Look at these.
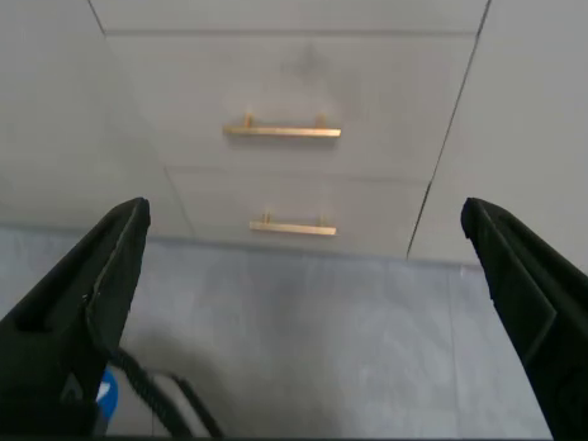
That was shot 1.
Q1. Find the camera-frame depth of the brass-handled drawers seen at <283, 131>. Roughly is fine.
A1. 0.54 meters.

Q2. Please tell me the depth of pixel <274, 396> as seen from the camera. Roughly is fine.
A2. 0.77 meters.

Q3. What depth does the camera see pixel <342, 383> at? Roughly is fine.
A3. 0.77 meters.

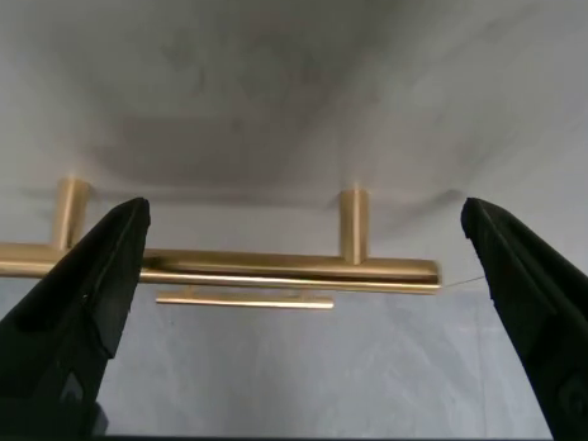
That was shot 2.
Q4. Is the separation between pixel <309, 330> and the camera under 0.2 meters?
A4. No.

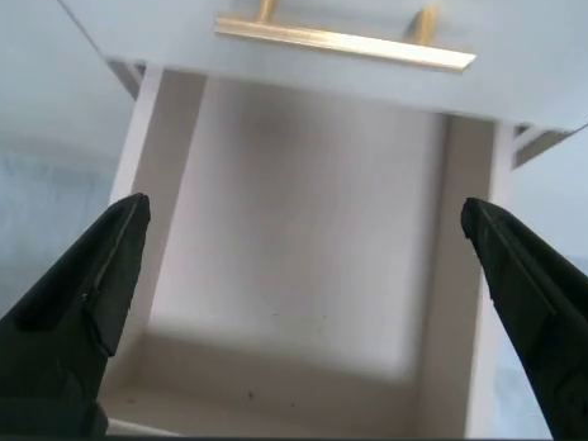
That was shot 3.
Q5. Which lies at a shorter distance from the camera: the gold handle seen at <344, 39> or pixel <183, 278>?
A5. The gold handle seen at <344, 39>.

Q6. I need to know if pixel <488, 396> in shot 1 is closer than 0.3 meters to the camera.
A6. No.

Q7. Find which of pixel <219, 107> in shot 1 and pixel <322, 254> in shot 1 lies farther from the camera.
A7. Pixel <322, 254> in shot 1.

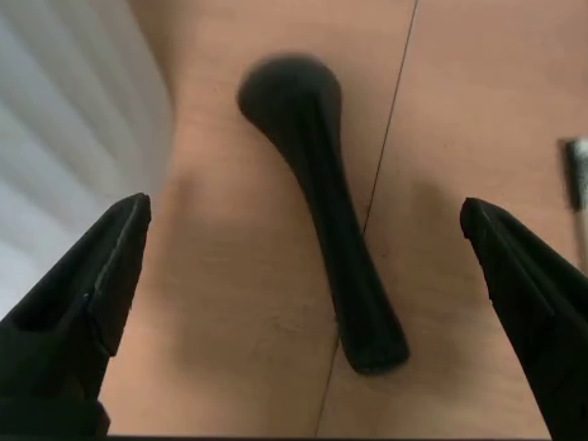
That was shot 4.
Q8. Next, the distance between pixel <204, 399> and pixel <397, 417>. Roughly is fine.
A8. 0.07 meters.

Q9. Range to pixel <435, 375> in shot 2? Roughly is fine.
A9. 0.55 meters.

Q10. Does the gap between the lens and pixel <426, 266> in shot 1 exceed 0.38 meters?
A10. Yes.

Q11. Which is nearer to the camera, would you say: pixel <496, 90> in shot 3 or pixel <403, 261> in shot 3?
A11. Pixel <496, 90> in shot 3.

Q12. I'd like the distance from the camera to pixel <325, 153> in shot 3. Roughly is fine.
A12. 0.50 meters.

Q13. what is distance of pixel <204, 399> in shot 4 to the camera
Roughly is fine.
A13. 0.15 meters.

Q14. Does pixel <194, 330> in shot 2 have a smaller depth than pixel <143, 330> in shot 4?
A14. No.

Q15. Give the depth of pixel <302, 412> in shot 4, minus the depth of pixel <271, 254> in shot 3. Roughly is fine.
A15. -0.34 meters.

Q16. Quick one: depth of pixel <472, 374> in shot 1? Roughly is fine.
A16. 0.76 meters.

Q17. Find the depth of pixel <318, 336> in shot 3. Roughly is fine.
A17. 0.48 meters.

